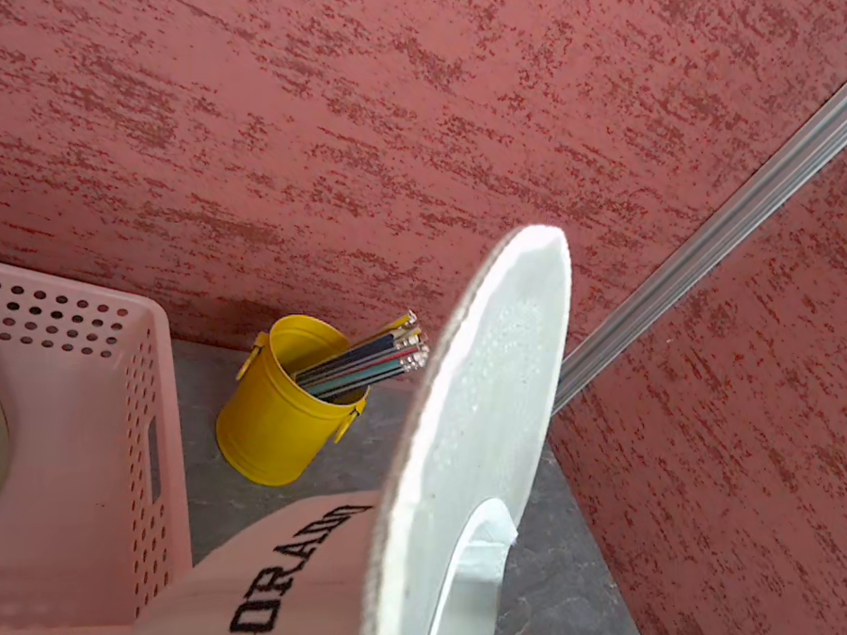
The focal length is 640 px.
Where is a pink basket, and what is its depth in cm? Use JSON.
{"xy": [28, 607], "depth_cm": 40.2}
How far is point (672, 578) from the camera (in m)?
0.77
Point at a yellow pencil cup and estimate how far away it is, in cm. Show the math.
Position in the image: (273, 427)
Edges: (236, 470), (340, 333)
Size in pixels = sqrt((340 - 236)**2 + (470 - 333)**2) = 172 px
True size ~ 14.5 cm
Depth = focal length * true size / size in pixels = 640 * 14.5 / 172 = 54.0 cm
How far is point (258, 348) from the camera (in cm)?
52.2
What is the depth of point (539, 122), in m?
0.58
